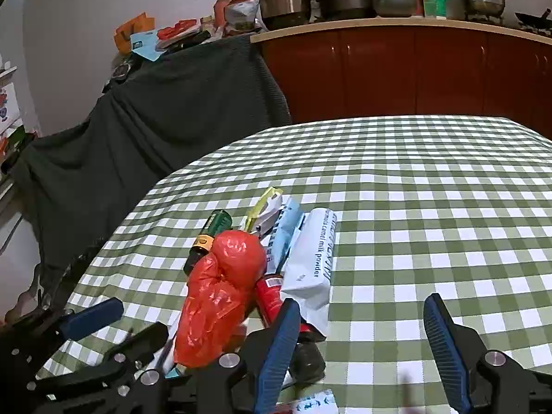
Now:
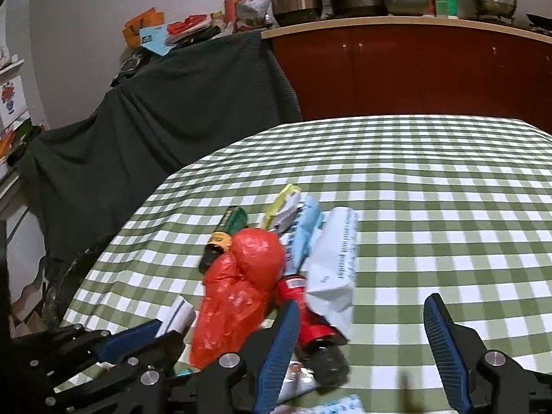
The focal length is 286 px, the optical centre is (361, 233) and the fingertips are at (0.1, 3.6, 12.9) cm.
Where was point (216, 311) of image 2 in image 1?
[198, 310]
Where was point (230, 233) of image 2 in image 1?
[213, 235]
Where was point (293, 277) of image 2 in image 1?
[271, 276]
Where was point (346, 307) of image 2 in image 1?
[323, 304]
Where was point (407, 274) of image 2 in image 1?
[384, 273]
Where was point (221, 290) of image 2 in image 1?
[203, 290]
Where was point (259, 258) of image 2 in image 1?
[239, 258]
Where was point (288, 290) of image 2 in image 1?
[267, 289]
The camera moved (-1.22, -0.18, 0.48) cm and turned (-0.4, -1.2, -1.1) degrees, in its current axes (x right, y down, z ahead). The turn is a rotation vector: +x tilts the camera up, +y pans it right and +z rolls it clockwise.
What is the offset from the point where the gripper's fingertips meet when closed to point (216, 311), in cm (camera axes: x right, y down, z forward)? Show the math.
Same point in image 1: (198, 310)
Lens distortion: too large to triangulate
Depth by eye ≈ 14.2 cm
Right of the camera ≈ -8.2 cm
Down from the camera ≈ 4.4 cm
From the fingertips = (right, down, depth) − fingertips = (-8.2, 4.4, 14.2) − (0.1, 3.6, 12.9) = (-8.3, 0.8, 1.3) cm
Would closing now pinch that exact spot? no
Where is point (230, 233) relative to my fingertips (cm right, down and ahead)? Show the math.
Same point in image 1: (213, 235)
Lens distortion: too large to triangulate
Depth by eye ≈ 21.9 cm
Right of the camera ≈ -10.8 cm
Down from the camera ≈ 0.0 cm
From the fingertips = (right, down, depth) − fingertips = (-10.8, 0.0, 21.9) − (0.1, 3.6, 12.9) = (-10.9, -3.6, 9.0) cm
Would closing now pinch that exact spot? no
